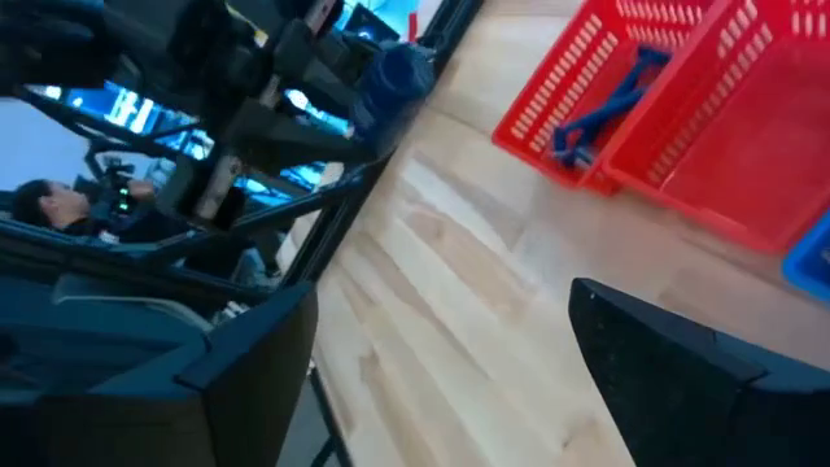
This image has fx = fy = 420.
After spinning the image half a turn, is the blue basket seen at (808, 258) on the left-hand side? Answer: Yes.
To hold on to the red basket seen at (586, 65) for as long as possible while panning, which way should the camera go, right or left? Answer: Right.
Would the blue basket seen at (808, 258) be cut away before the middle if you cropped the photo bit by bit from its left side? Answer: No.
